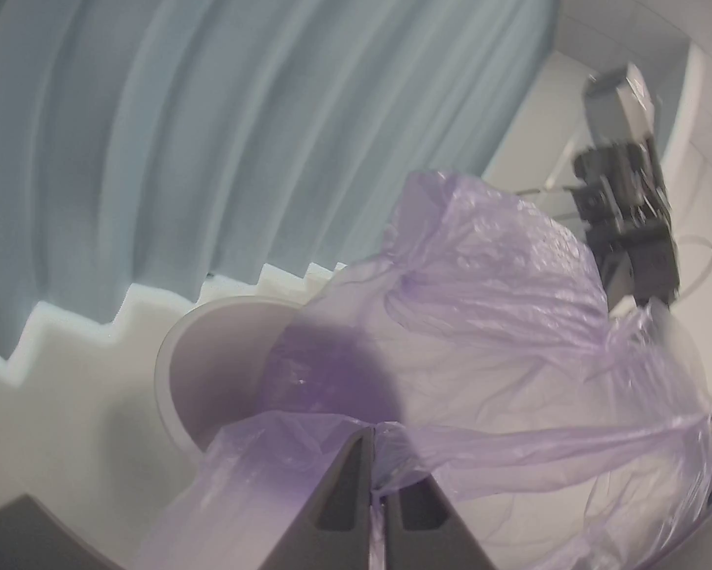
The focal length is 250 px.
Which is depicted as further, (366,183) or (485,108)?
(485,108)

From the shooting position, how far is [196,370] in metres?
0.229

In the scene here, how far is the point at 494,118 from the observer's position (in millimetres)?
1490

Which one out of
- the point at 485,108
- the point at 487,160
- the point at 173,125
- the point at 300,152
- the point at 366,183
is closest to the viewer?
the point at 173,125

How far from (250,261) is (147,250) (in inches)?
9.69

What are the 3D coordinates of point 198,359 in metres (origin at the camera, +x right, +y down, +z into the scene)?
(-0.161, 0.073, 0.228)

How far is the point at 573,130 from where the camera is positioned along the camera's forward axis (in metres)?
1.652

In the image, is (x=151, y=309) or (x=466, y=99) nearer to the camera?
(x=151, y=309)

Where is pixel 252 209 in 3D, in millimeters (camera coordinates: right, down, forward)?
(-237, -174, 554)

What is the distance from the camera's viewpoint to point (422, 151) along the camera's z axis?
3.314 feet

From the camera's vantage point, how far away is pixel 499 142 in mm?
2030

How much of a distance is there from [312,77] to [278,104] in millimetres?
90

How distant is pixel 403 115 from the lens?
770mm

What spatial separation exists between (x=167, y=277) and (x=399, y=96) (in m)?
0.857

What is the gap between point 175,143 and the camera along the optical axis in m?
0.348

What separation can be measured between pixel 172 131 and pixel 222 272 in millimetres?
355

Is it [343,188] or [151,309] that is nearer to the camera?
[151,309]

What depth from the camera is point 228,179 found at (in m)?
0.406

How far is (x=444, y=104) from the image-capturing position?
885mm

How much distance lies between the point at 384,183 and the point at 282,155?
1.880 feet

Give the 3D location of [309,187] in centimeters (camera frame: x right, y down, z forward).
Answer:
(-13.2, -27.6, 69.4)

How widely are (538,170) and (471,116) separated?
1.400 metres

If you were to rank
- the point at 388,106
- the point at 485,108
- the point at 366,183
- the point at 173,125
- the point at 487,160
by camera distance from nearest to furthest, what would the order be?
1. the point at 173,125
2. the point at 388,106
3. the point at 366,183
4. the point at 485,108
5. the point at 487,160
